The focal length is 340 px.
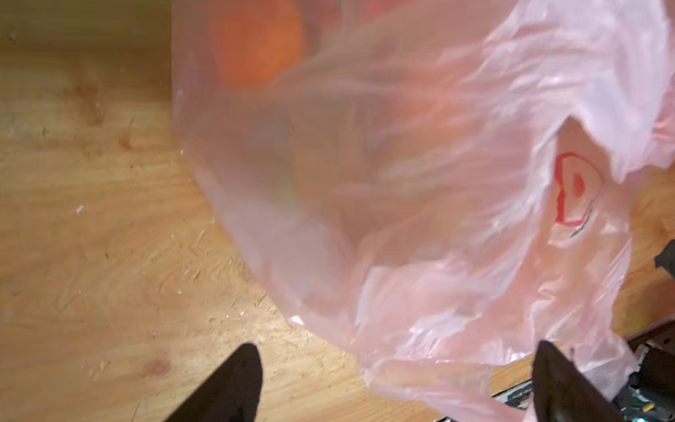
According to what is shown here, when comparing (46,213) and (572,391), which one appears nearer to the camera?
(572,391)

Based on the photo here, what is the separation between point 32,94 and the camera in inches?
8.94

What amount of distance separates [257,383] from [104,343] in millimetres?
199

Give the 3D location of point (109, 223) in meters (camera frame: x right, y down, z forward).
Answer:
(-0.142, 0.005, 0.247)

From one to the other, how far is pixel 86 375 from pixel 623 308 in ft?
1.794

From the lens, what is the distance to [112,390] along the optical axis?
10.30 inches

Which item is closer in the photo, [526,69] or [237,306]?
[526,69]

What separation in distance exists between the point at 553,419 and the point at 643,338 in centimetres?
50.7

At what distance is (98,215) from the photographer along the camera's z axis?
245 millimetres

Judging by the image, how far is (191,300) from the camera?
267 mm

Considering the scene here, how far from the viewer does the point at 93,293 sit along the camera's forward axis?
0.823 ft

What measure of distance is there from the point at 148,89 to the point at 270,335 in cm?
18.5

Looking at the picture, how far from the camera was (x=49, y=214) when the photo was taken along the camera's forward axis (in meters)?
0.239

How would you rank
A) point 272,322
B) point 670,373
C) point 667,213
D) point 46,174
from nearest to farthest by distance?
point 46,174 → point 272,322 → point 670,373 → point 667,213

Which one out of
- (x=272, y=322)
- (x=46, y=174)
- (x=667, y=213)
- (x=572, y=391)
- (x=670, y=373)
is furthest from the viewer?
(x=667, y=213)

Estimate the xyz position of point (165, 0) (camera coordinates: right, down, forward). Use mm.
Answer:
(-113, -133, 236)

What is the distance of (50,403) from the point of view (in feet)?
0.833

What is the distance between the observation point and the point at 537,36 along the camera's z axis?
78mm

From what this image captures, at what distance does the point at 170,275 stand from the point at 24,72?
0.462 ft

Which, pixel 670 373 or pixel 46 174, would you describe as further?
pixel 670 373

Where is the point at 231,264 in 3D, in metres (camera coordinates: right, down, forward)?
(-0.074, 0.035, 0.270)

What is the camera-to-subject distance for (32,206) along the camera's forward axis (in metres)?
0.236
